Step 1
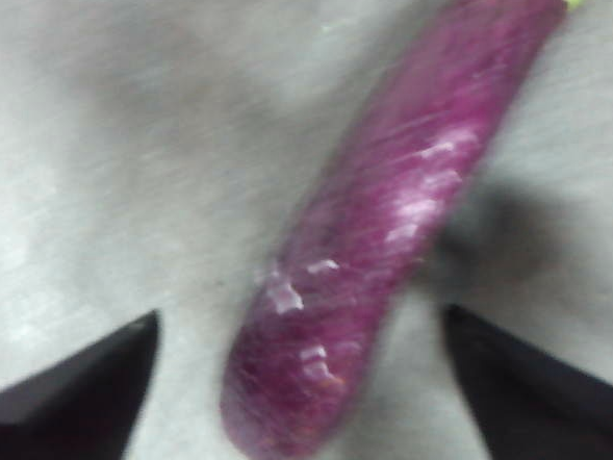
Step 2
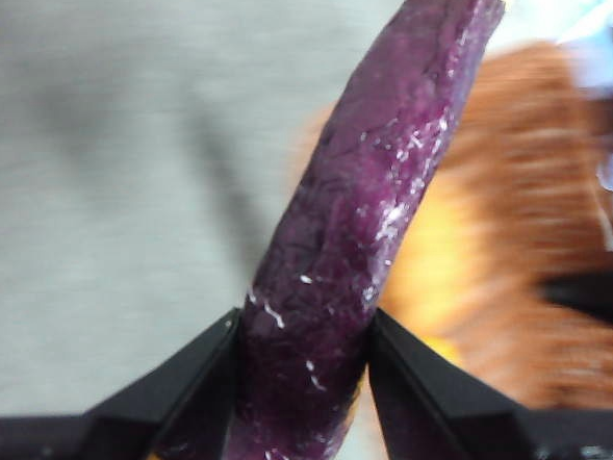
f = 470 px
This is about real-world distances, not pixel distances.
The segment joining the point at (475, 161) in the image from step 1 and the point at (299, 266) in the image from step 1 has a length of 5.0 cm.
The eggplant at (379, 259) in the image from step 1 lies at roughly 11.3 cm from the camera.
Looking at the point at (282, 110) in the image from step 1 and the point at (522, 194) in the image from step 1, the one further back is the point at (282, 110) in the image from step 1.
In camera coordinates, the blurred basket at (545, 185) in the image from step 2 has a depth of 35.9 cm.
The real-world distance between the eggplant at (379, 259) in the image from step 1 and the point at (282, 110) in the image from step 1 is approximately 7.4 cm.
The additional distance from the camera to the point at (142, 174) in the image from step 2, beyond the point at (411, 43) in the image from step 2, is 20.7 cm.
